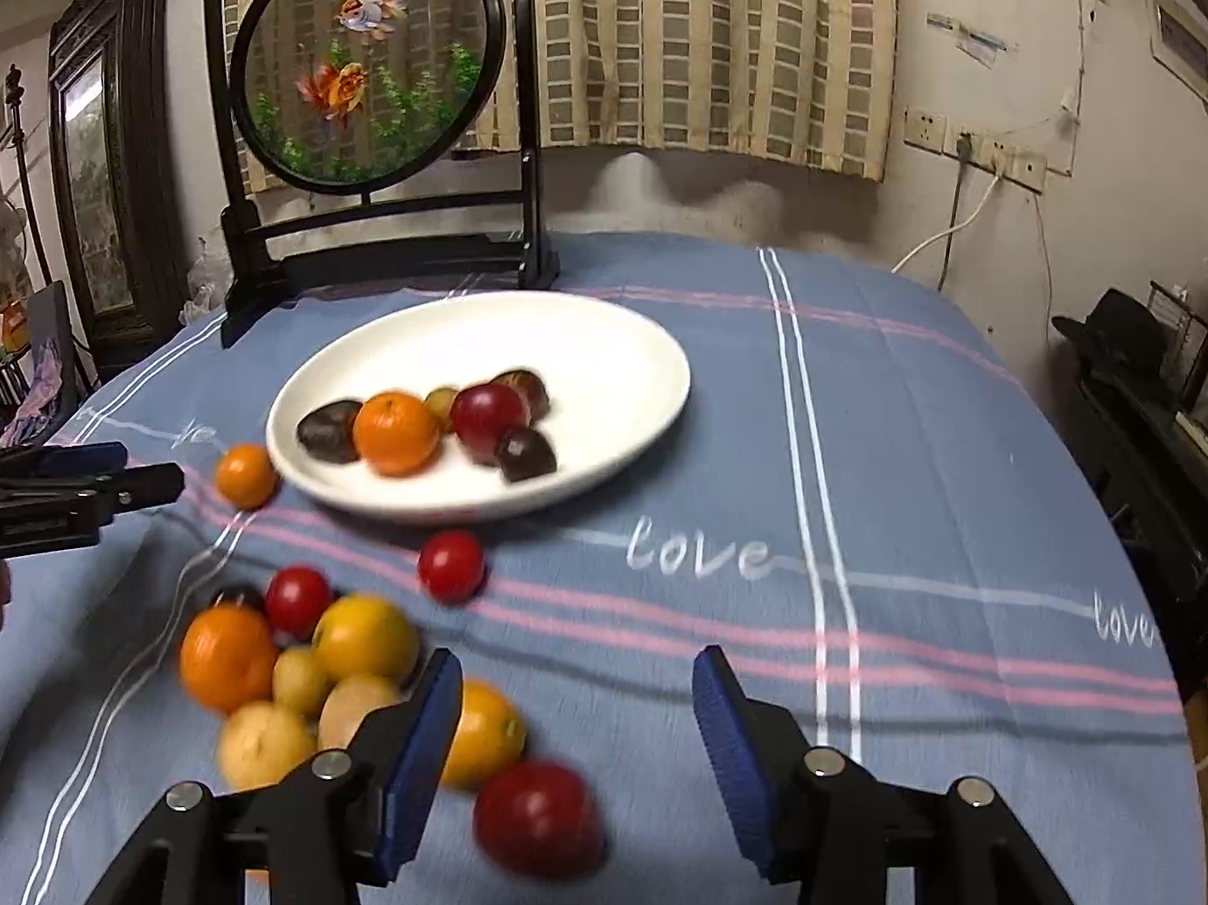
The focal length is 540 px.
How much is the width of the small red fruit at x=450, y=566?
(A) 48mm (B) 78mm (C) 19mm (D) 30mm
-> D
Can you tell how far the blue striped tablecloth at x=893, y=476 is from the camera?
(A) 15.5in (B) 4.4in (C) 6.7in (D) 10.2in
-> D
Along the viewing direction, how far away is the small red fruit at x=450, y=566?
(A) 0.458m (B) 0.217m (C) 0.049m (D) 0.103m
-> B
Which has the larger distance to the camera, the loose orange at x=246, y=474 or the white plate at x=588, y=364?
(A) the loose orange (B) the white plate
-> B
